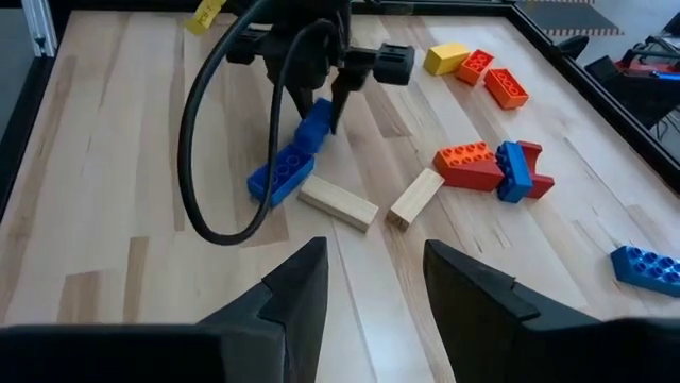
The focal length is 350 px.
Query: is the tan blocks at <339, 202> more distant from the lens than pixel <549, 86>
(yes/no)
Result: no
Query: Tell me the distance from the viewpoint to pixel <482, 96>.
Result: Approximately 0.501 m.
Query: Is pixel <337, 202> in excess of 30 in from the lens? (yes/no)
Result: no
